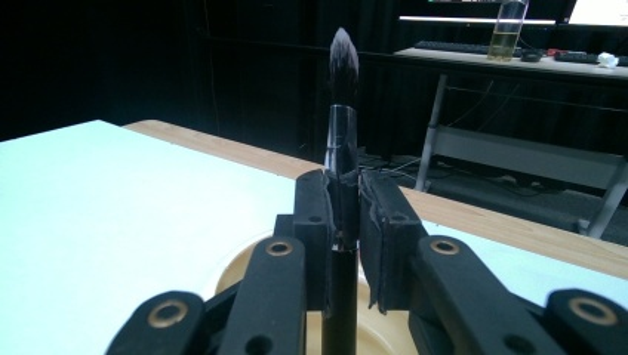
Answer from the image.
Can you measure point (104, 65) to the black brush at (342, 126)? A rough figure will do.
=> 1.3 m
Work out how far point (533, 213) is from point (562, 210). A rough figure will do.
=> 0.2 m
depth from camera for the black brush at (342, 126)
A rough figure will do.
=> 0.1 m
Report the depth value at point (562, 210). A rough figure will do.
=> 1.6 m
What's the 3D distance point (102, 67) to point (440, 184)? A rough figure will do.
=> 1.7 m
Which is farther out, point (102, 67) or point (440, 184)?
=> Point (440, 184)
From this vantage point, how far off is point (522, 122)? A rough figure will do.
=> 1.5 m
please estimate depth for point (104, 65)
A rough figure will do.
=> 1.2 m
